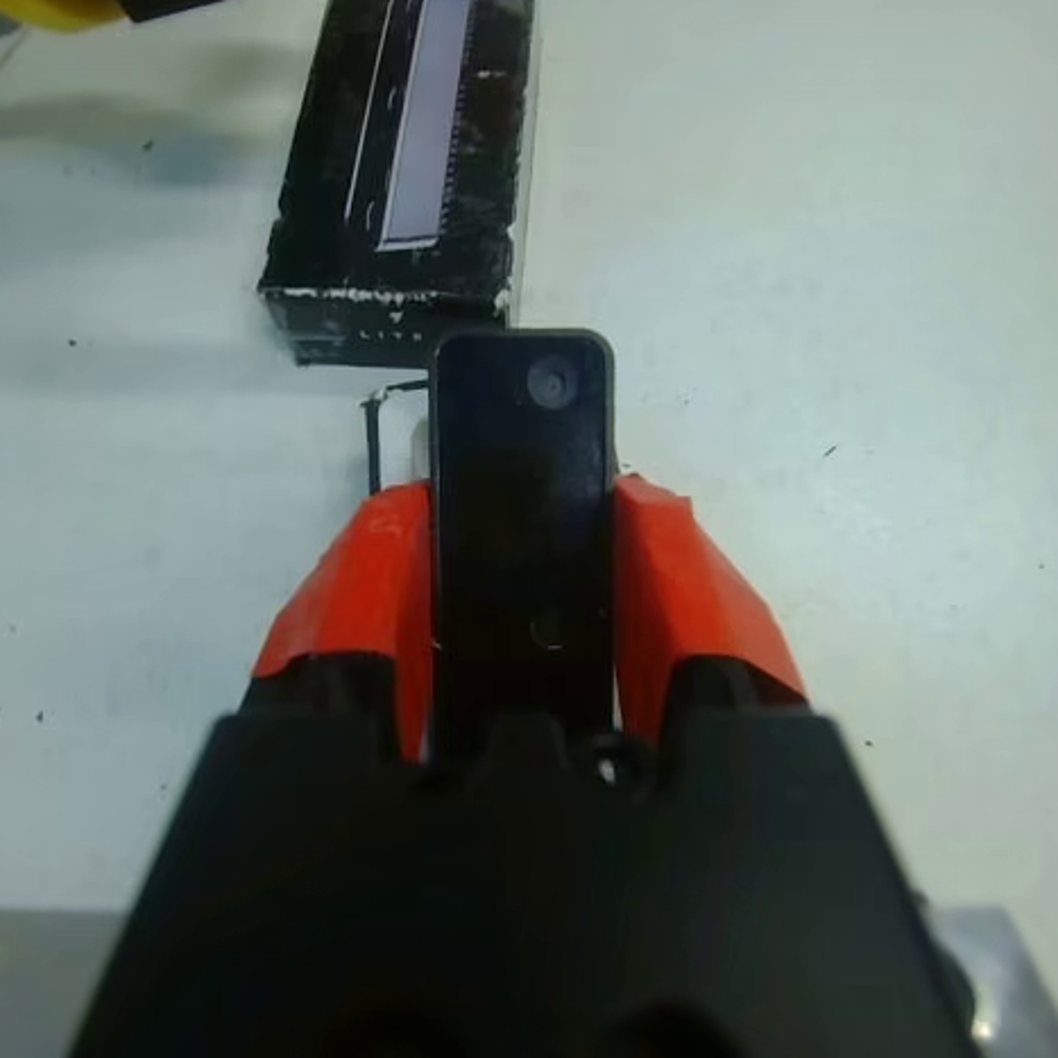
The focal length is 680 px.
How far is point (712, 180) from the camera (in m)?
0.176
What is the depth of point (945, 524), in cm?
14.2
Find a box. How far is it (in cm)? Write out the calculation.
Pixel: (406, 186)
Edge pixels: (292, 153), (526, 179)
Size in the image = √((526 - 292)² + (179 - 153)²) = 235 px
Actual size ≈ 5.5 cm
Depth = focal length · actual size / size in the image = 680 · 5.5 / 235 = 15.9 cm
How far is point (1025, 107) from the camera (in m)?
0.176
